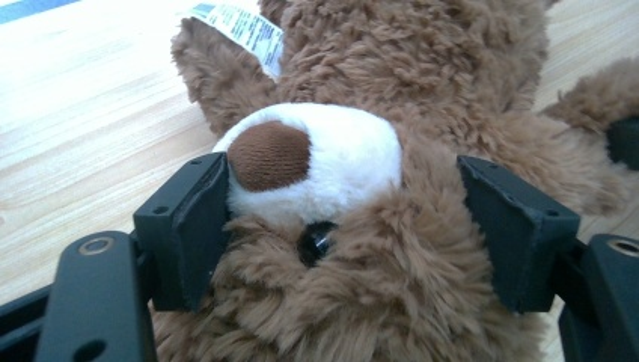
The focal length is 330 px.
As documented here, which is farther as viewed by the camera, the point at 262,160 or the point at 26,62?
the point at 26,62

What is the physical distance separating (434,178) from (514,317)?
0.131 ft

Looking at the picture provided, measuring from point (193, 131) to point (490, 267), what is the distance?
199mm

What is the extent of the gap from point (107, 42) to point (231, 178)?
0.254m

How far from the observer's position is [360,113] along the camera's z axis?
0.329 ft

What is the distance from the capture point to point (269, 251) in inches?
3.46

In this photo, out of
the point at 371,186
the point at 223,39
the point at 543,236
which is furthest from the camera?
the point at 223,39

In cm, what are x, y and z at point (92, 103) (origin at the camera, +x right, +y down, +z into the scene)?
(-16.4, -5.6, 23.5)

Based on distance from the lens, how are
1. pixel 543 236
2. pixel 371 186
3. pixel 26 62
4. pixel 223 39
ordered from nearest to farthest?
pixel 543 236 → pixel 371 186 → pixel 223 39 → pixel 26 62

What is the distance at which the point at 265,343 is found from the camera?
0.078 meters

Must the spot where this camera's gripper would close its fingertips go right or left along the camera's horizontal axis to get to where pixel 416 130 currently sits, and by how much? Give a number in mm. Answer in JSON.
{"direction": "right", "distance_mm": 26}

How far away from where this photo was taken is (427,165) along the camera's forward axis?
0.313ft

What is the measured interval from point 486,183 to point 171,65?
0.252m

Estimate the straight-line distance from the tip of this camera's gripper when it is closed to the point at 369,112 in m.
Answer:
0.023

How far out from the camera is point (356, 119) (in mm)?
98

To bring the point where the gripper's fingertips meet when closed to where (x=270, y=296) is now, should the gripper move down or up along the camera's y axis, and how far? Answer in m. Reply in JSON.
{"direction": "down", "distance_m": 0.034}

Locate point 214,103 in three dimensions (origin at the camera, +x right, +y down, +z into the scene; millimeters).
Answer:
(-47, -35, 146)

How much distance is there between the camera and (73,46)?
268 millimetres

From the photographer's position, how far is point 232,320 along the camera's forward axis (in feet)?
0.269

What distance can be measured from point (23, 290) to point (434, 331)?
0.667 feet

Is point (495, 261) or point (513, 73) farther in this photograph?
point (513, 73)

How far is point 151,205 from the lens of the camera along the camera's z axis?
0.071 m

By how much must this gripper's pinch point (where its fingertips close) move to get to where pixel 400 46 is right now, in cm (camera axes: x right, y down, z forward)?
(2.5, -4.5, 1.1)

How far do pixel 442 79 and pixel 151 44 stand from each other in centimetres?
25.0

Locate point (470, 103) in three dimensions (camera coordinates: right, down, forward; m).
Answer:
(0.054, -0.028, 0.117)

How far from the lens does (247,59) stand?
0.461 feet

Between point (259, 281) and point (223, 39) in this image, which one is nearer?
point (259, 281)
